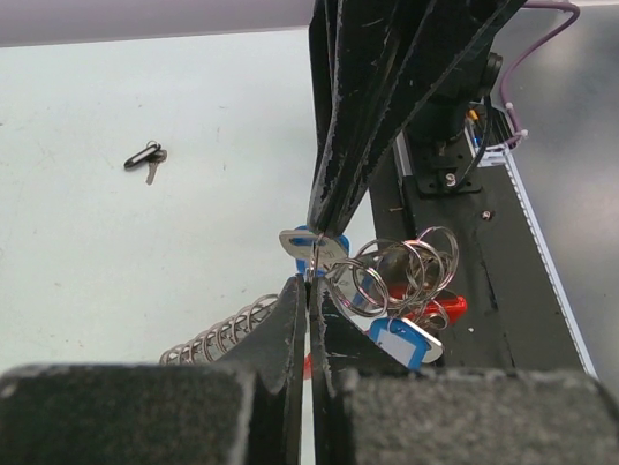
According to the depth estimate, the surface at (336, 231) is 16.1 centimetres from the camera.
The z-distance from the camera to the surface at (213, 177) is 52.6 centimetres.
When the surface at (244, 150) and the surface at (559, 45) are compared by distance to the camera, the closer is the surface at (244, 150).
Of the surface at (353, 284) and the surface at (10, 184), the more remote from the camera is the surface at (10, 184).
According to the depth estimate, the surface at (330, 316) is 10.8 centimetres from the camera.
